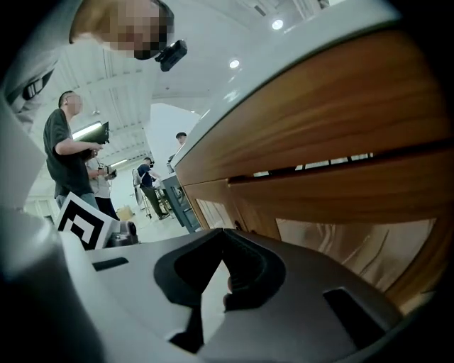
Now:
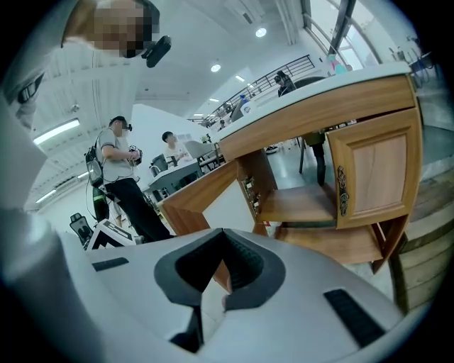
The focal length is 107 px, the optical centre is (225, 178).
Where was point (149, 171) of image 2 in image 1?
[167, 167]
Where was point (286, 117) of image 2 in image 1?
[195, 159]
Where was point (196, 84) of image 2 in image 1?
[216, 80]
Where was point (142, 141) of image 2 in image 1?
[162, 139]
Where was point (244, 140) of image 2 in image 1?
[183, 173]
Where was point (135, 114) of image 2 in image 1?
[155, 114]
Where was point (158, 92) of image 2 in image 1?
[179, 90]
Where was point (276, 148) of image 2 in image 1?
hidden
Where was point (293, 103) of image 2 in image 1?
[196, 143]
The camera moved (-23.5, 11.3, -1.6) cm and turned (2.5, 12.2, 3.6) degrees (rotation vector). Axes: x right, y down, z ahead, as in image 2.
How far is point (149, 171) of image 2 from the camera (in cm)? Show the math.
Match in image 1: (167, 167)
Lens distortion: too large to triangulate
Estimated depth ≈ 242.6 cm
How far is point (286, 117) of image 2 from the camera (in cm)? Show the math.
Match in image 1: (195, 159)
Lens distortion: too large to triangulate
Estimated depth ≈ 20.0 cm
